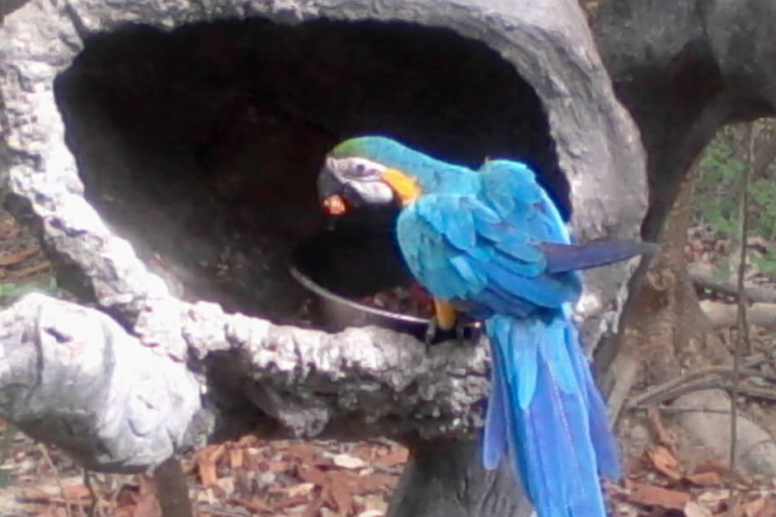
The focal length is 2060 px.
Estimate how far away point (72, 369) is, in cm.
205.5
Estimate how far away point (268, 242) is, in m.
2.764
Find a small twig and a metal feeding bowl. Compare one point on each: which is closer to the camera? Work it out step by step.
Small twig: at (737, 349), depth ≈ 350.0 cm
Metal feeding bowl: at (356, 281), depth ≈ 275.7 cm
Depths: 275.7 < 350.0
Closer: metal feeding bowl
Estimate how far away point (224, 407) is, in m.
2.350
